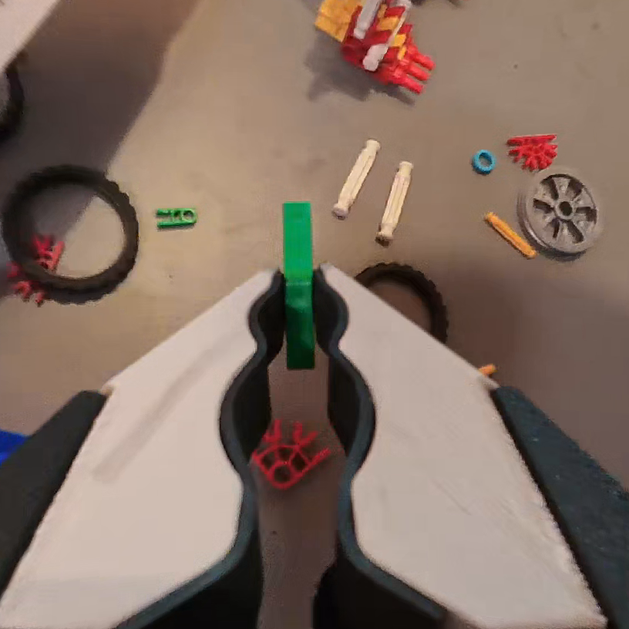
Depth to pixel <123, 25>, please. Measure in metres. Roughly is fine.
approximately 0.24 metres

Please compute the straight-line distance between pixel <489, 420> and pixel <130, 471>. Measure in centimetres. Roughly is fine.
approximately 5 centimetres

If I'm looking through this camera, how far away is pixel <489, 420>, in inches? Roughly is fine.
approximately 4 inches

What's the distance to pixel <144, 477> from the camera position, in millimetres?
approximately 79 millimetres

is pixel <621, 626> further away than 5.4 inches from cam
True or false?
false

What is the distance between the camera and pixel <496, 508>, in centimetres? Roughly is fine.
approximately 8 centimetres

